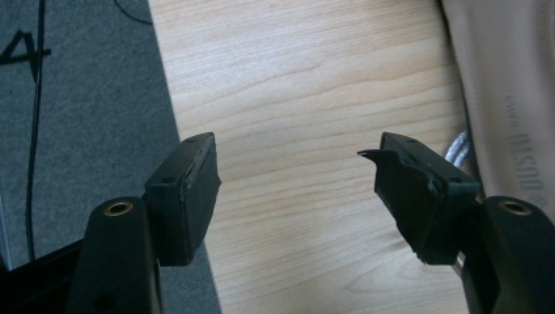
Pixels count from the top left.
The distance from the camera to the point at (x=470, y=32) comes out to 6.2 in.
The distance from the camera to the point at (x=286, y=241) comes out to 6.2 in.
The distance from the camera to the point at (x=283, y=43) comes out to 6.5 in.
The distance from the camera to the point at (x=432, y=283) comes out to 6.3 in.
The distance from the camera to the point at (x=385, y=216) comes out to 6.4 in.
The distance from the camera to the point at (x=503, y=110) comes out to 5.8 in.
